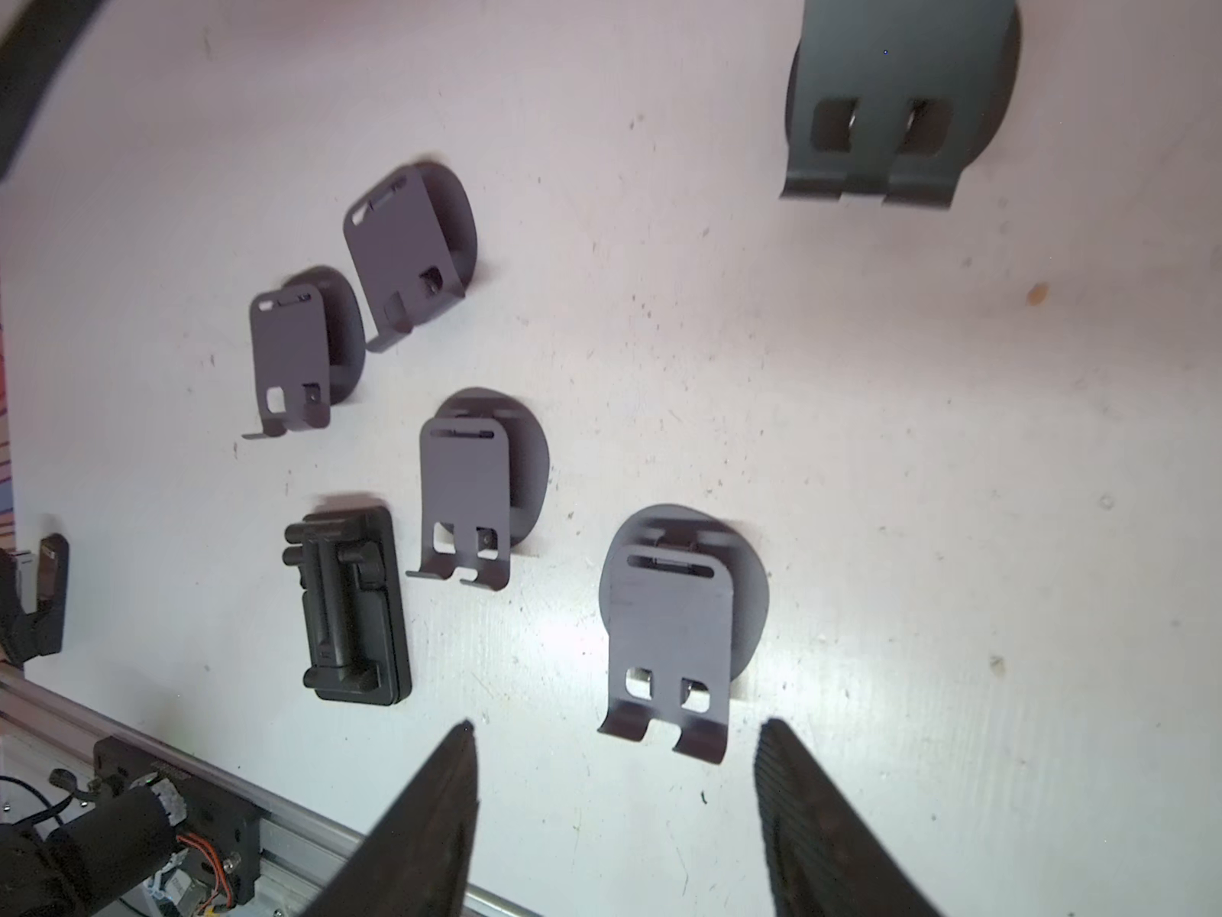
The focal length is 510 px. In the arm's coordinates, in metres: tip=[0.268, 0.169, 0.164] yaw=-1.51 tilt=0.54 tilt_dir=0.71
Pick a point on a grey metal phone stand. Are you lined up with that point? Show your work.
Grey metal phone stand: pixel (685, 584)
Going straight down, the gripper lands at: (742, 558)
Error right in the image ≈ -0.025 m
Error up in the image ≈ -0.010 m
Image right, in the arm's axes = (cos(yaw), sin(yaw)) = (cos(-1.51), sin(-1.51)) = (0.061, -0.998)
Image up, in the arm's axes = (-sin(yaw), cos(yaw)) = (0.998, 0.061)
Move = error right × image right + error up × image up = -0.025 × (0.061, -0.998) + (-0.010) × (0.998, 0.061) = (-0.012, 0.024) m
Target = tip + move = (0.268, 0.169) + (-0.012, 0.024) = (0.256, 0.193) m
Length of the move = √((-0.012)² + 0.024²) = 0.027 m
Lined up (within 0.02 m)? 0.027 ≥ 0.02, so no
